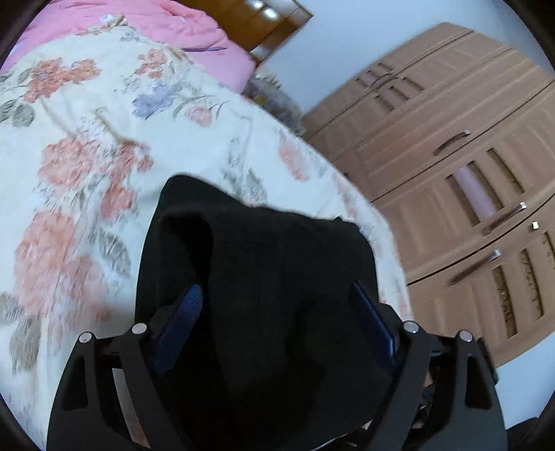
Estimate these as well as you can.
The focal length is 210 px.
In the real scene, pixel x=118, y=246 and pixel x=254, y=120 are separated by 0.339 meters, point to point.
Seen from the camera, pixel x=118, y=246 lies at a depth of 0.136 meters.
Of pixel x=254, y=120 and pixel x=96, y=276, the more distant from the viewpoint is pixel x=254, y=120.
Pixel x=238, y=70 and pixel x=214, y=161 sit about 0.937 meters from each other.
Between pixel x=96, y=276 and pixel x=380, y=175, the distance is 1.036 meters.
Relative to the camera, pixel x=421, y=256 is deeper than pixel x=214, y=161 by 0.375 meters.
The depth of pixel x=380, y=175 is 0.894 meters.
